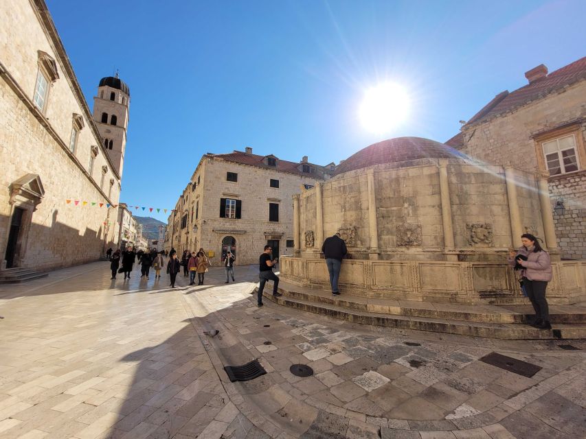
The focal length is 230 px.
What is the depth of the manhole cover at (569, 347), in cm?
385.5
